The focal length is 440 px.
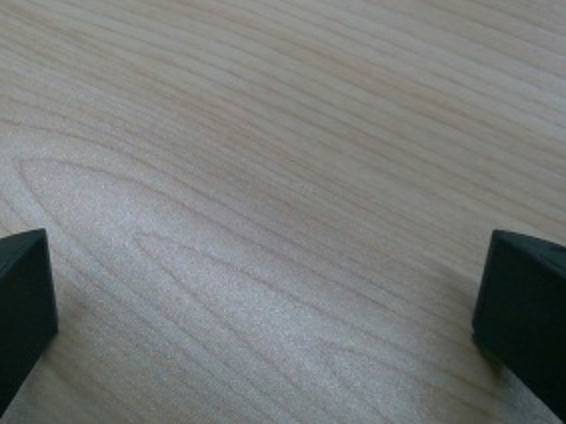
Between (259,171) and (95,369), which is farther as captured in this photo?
(259,171)

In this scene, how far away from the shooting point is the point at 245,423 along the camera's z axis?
87mm

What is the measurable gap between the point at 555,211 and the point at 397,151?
4.1 cm

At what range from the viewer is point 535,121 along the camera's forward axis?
0.131 metres

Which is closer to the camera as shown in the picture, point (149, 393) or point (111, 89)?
point (149, 393)

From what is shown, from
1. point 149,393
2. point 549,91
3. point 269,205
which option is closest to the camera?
point 149,393

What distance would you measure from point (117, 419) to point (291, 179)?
69mm

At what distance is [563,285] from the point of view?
0.072 meters

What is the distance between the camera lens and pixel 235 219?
0.351ft

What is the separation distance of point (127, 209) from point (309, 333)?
0.173 feet

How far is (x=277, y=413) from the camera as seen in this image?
88 millimetres

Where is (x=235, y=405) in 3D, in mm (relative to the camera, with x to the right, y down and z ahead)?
(-10, 40, 88)

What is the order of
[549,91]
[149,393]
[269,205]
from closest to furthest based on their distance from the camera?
1. [149,393]
2. [269,205]
3. [549,91]

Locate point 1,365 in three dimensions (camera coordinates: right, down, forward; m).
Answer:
(-0.043, 0.024, 0.062)

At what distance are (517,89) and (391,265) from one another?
7.1 cm

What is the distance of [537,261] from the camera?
7.6 cm

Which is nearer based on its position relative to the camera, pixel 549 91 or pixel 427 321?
pixel 427 321

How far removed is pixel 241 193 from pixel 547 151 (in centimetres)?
8.4

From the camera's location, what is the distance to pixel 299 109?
125mm

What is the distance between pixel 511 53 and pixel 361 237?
82 mm

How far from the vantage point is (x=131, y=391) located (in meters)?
0.086

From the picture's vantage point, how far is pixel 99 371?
0.087 meters

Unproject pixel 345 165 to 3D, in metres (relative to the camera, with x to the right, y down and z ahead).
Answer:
(0.016, -0.012, 0.118)
